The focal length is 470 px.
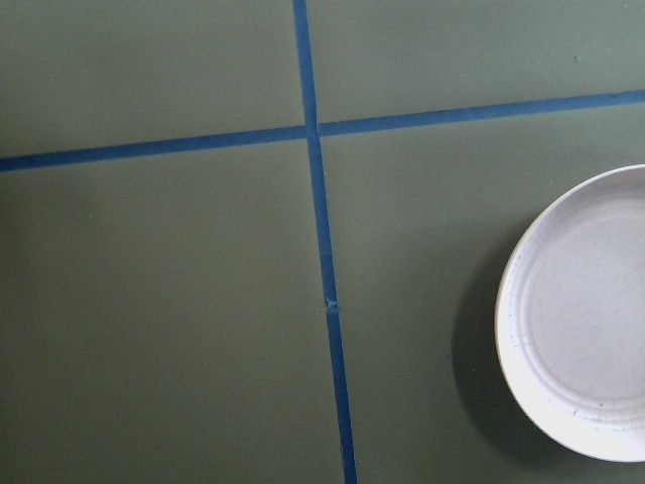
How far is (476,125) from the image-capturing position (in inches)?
14.13

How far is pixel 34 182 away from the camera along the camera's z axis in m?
0.351

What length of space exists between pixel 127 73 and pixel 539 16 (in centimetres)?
31.2

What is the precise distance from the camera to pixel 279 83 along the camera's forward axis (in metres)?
0.351

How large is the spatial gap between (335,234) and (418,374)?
13.1cm

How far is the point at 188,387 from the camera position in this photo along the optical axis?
0.370 metres

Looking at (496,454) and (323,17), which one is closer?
(323,17)

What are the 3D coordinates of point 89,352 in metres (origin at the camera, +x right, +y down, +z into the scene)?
(-0.182, 0.084, 0.364)

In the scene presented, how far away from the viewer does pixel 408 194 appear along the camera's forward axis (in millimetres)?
362

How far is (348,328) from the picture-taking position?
37.0 centimetres

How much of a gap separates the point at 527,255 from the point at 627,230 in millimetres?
85

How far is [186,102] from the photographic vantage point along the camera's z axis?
35.0 cm

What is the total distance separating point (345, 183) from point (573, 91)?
190 mm

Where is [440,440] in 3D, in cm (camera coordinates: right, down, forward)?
(9.6, 15.9, 38.1)

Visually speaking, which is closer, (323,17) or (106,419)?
(323,17)

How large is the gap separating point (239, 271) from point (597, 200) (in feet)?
0.920

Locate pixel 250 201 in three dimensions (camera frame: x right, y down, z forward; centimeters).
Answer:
(-5.5, -3.3, 35.8)

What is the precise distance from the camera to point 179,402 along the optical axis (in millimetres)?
370

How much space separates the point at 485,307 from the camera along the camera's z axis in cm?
37.5

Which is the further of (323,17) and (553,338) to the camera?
(553,338)

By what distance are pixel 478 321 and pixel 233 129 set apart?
24.3 centimetres
